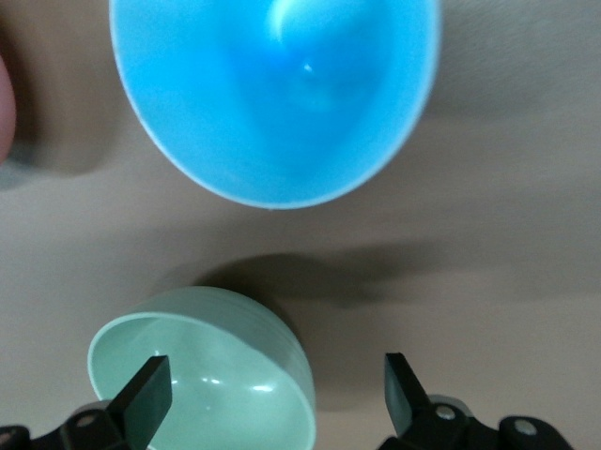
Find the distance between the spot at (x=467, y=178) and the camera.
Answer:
16.6 centimetres
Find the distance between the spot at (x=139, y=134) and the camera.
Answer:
19.4 centimetres
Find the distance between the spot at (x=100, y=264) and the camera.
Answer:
24.7 centimetres
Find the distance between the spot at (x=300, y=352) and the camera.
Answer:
20.3 centimetres
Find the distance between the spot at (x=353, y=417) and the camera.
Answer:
25.9 centimetres
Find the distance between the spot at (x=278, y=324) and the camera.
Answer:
20.1 centimetres
